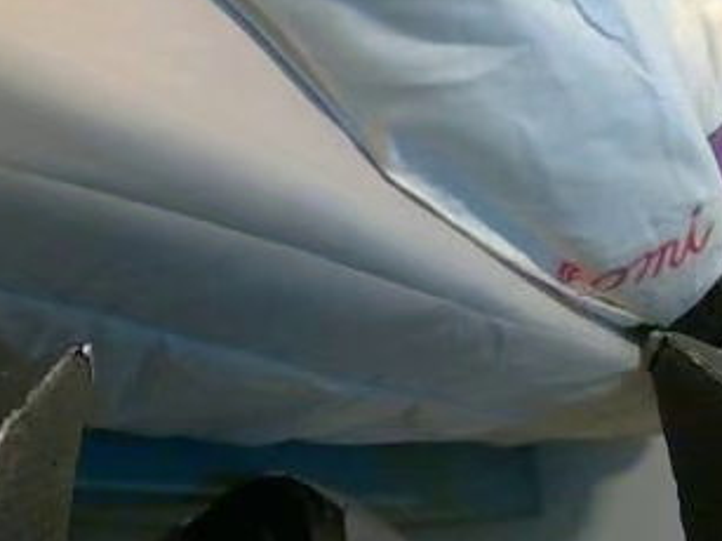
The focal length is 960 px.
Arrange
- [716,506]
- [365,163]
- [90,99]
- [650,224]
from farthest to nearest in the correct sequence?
[650,224] → [365,163] → [90,99] → [716,506]

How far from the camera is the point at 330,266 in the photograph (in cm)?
32.8

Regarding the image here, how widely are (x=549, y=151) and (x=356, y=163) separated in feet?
0.275

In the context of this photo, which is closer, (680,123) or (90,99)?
(90,99)

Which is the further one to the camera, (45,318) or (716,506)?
(45,318)

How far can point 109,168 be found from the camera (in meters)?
0.253

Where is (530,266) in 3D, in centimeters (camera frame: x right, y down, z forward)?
(7.0, -0.2, 40.6)

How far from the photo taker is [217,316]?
0.334 m

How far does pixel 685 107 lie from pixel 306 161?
0.181m

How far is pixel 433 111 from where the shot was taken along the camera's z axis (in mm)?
324

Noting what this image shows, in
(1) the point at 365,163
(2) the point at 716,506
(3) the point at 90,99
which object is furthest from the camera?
(1) the point at 365,163

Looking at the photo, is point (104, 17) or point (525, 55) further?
point (525, 55)

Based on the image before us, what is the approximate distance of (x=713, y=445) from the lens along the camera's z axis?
0.099m

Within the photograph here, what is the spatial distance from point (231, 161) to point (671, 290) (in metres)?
0.267

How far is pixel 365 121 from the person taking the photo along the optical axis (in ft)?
1.042

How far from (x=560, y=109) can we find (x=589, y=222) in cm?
6.6

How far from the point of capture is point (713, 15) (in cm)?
65.1

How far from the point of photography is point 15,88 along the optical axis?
224 mm

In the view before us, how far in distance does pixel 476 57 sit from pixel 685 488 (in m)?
0.230

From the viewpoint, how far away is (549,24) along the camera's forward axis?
0.323 meters

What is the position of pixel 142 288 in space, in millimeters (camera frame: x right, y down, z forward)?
(-71, 6, 304)

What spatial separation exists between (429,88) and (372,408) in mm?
195

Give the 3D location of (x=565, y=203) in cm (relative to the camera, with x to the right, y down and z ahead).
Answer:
(8.0, -2.7, 38.6)
